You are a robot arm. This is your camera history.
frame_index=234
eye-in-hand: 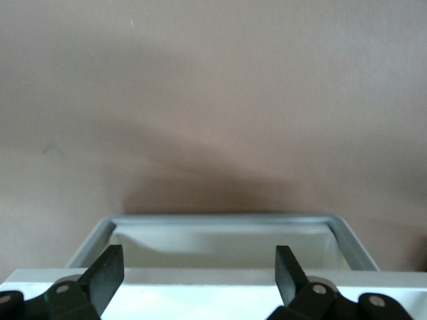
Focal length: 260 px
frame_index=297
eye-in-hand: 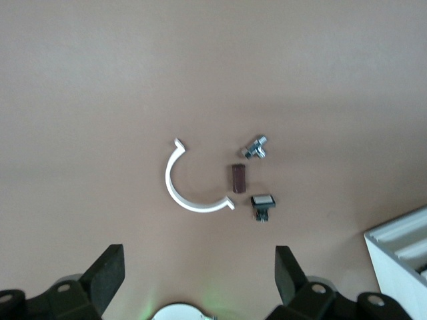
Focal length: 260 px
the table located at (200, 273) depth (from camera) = 66 cm
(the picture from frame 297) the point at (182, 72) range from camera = 51 cm
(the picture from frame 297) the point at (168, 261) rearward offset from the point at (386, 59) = 11 cm
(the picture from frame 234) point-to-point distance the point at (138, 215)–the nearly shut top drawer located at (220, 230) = 11 cm
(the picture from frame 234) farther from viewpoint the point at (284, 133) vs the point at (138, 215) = The point at (138, 215)
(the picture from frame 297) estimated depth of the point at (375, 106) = 56 cm
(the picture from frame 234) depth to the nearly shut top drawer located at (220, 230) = 30 cm
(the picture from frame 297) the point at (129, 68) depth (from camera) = 50 cm
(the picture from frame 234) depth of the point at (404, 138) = 26 cm
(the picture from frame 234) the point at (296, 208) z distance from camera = 31 cm
